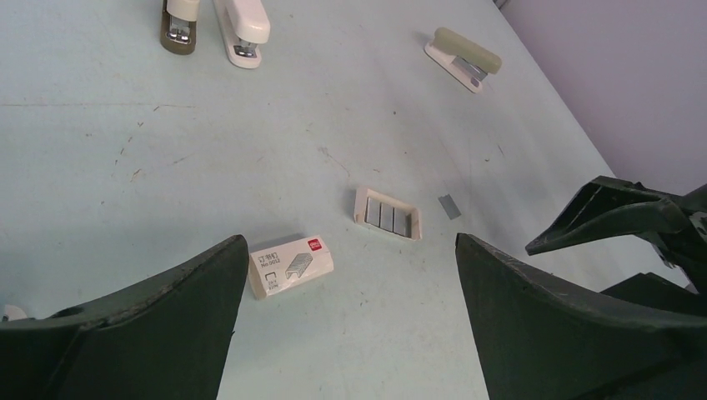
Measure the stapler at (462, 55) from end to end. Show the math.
Actual size ≈ 10.0 cm
Endpoints: (434, 32), (486, 75)
Size in the image = sqrt((486 - 434)^2 + (75 - 32)^2) = 67 px
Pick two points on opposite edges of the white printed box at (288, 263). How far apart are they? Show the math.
Actual size ≈ 2.8 cm
Endpoints: (281, 245), (296, 285)
Size in the image = sqrt((296 - 281)^2 + (285 - 245)^2) = 43 px
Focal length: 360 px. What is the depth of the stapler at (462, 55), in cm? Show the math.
Distance = focal length * actual size / size in the image = 360 * 10.0 / 67 = 53.7 cm
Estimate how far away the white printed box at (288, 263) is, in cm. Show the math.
Distance = focal length * actual size / size in the image = 360 * 2.8 / 43 = 23.4 cm
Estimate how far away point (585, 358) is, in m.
0.07
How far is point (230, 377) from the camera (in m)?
0.21
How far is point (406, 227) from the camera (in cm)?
32.7
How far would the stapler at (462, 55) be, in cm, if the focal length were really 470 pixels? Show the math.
Distance = focal length * actual size / size in the image = 470 * 10.0 / 67 = 70.1 cm
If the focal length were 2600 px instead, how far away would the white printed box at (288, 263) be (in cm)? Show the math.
Distance = focal length * actual size / size in the image = 2600 * 2.8 / 43 = 169.3 cm
